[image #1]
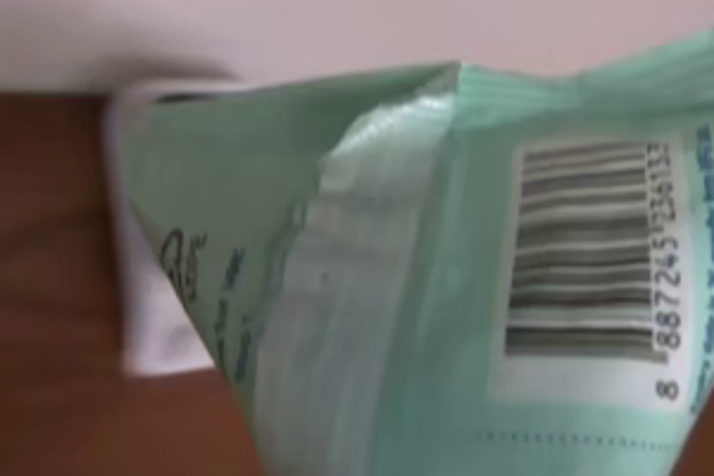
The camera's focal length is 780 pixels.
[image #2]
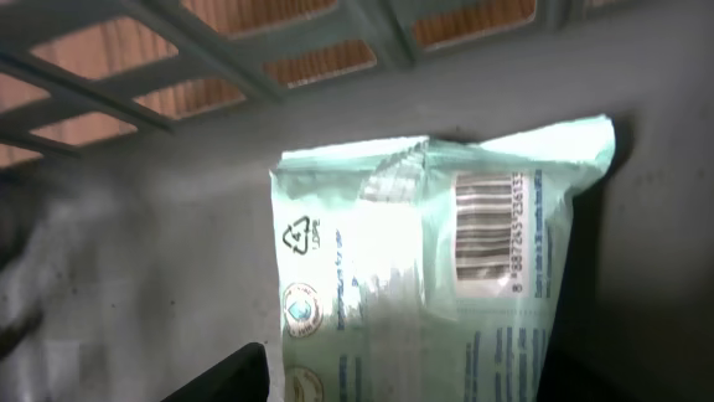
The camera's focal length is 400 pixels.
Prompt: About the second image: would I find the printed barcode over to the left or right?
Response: right

